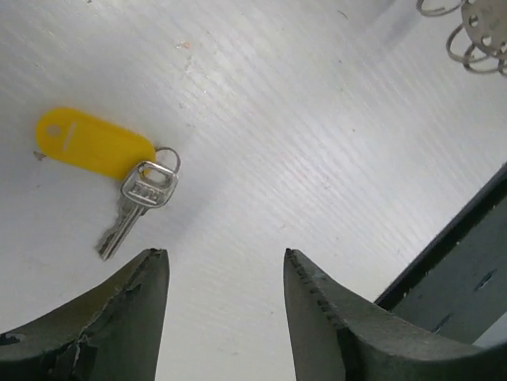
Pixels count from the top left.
In an upside-down mirrored copy of this picture, flipped only top to bottom, which half holds the key at pixel [148, 186]: left or right?
Options: left | right
left
Scanning this image left to right, as in English, would you reach the key at pixel [148, 186] after or before the centre?
Options: before | after
before
